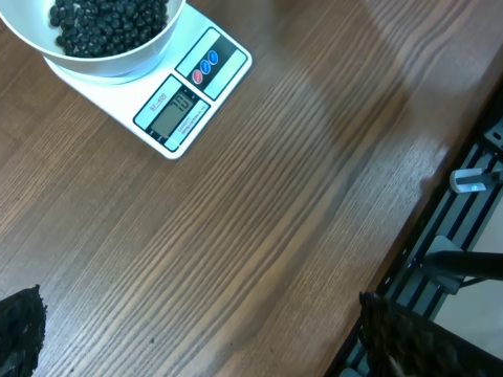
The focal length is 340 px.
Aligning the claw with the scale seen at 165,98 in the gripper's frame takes 2 in to the left and 0 in up.
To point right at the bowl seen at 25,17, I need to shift 7 in to the left and 3 in up.
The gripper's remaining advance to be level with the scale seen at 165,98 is 11 in.
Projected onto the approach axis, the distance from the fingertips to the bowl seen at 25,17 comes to 11 in.
